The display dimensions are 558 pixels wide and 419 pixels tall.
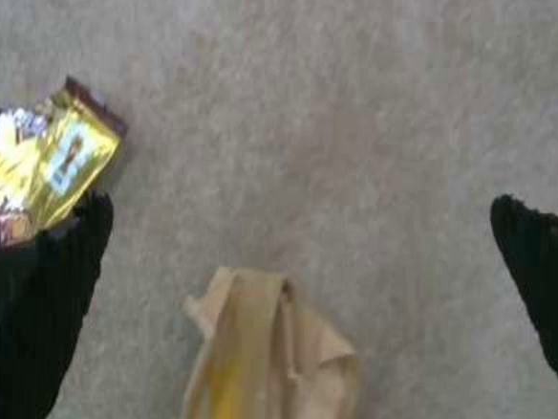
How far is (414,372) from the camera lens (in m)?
0.263

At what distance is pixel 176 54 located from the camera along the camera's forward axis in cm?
30.6

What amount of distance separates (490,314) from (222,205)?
16.5cm

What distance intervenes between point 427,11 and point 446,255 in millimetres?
130

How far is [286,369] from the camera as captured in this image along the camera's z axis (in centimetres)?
19.9

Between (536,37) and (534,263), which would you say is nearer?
(534,263)

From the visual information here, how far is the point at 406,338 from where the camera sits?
268 mm

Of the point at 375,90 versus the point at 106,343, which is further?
the point at 375,90

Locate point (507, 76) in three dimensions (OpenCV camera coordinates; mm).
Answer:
(152, -67, 314)

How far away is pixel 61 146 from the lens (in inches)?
10.51

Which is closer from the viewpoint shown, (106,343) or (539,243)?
(539,243)

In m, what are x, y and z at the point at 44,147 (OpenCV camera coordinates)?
(-0.137, -0.027, 0.267)

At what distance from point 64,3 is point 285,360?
9.49 inches

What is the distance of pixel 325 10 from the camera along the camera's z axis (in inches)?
12.58

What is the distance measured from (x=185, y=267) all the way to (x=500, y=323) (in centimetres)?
18.5

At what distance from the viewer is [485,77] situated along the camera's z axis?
1.025 feet

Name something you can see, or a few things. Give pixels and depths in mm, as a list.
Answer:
- tan scrap (261, 405): 199 mm

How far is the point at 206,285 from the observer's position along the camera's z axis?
269 mm
